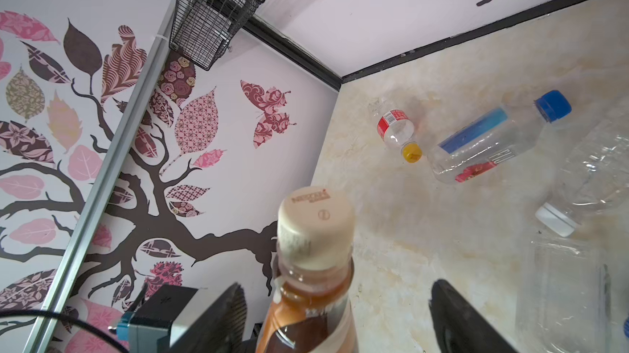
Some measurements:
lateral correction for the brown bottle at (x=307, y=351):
left
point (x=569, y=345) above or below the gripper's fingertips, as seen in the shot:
below
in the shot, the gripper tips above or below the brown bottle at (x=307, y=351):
above
